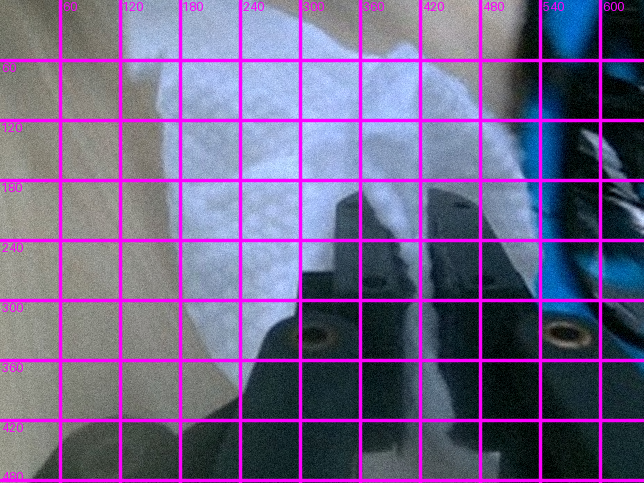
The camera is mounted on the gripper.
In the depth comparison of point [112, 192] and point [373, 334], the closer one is point [373, 334].
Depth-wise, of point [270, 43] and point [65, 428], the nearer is point [65, 428].
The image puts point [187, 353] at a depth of 0.16 m.
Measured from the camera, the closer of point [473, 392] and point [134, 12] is point [473, 392].
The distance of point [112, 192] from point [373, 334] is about 0.13 m.
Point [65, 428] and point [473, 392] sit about 0.12 m from each other.
